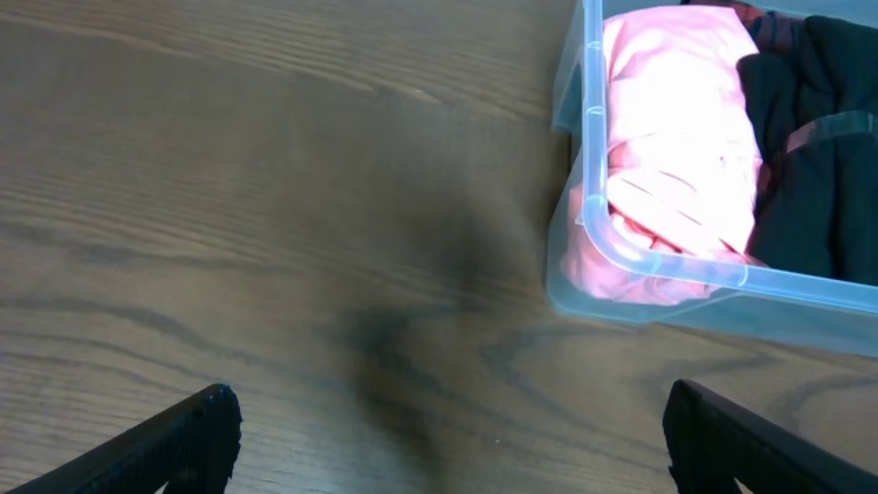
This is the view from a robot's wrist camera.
lateral delta fingertips to the pink garment at pixel (681, 151)
Give it in cm. Round it. Spell it out.

right by thirteen centimetres

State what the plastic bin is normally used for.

Storing and carrying items

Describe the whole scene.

A translucent bluish plastic bin holding pink and dark folded fabric sits on a brown wood-grain surface. Two black gripper fingers reach in from the bottom corners, and the rest of the surface is mostly bare.

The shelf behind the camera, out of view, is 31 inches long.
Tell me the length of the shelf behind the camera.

The shelf behind the camera is 31 inches long.

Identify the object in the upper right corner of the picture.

It is a translucent bluish plastic bin with folded fabric inside.

